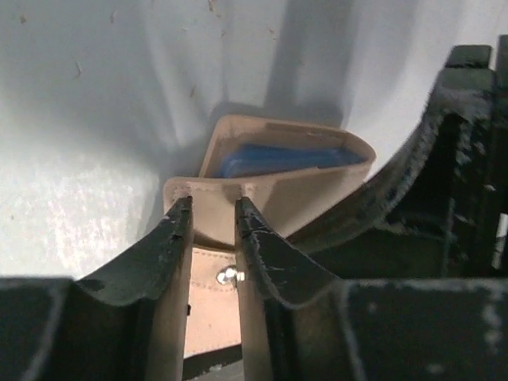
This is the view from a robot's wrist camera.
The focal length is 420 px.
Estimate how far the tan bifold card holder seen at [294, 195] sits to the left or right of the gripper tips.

Measured sideways from the fingers, the position of the tan bifold card holder is 1.2 inches to the right.

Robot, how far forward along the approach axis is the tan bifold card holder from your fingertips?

Looking down the gripper's axis, the fingertips are behind the tan bifold card holder by 0.5 inches.

